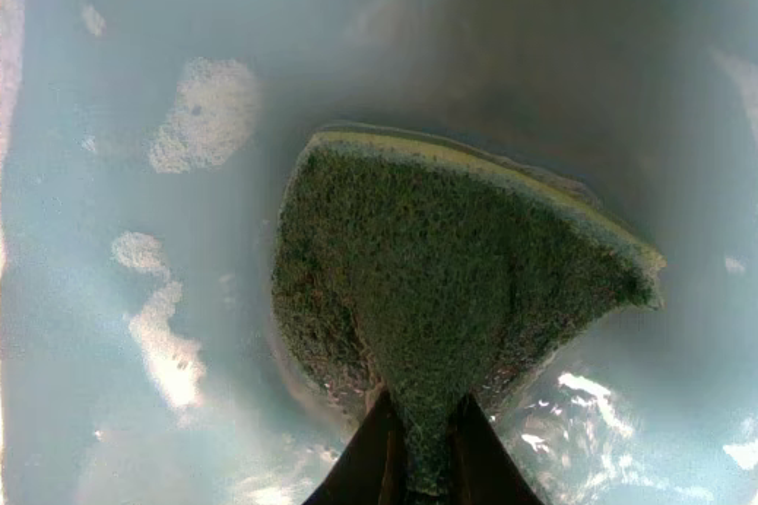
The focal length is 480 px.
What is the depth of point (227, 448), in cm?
10.4
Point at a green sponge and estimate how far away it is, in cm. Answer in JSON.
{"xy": [456, 261], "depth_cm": 8.2}
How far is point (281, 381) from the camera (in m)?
0.100
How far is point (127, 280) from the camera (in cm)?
9.6
